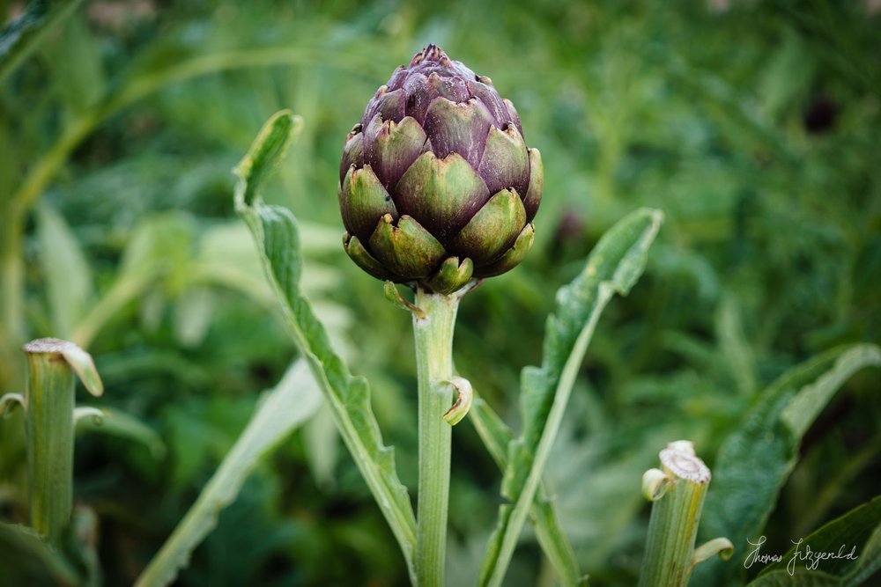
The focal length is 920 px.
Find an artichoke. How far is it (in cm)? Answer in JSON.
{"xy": [438, 179], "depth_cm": 34.9}
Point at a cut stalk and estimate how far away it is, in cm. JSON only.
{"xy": [52, 429], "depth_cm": 39.2}
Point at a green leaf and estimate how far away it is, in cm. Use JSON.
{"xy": [316, 340], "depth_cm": 39.7}
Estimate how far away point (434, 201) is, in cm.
35.0
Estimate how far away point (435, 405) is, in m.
0.380
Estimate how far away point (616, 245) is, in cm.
46.8
